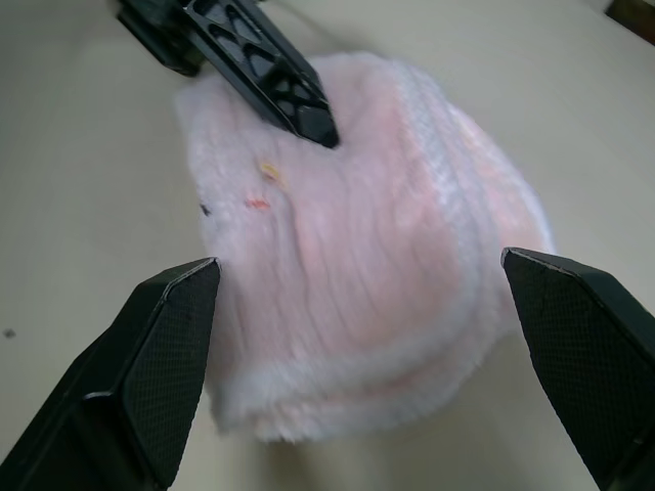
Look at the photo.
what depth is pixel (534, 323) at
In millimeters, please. 88 millimeters from the camera.
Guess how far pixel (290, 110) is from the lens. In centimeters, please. About 14.8 centimeters from the camera.
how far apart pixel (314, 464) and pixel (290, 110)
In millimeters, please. Just about 116 millimeters.
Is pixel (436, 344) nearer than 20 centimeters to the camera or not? yes
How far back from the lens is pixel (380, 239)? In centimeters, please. Around 11.4 centimeters.
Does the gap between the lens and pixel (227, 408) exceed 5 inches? no
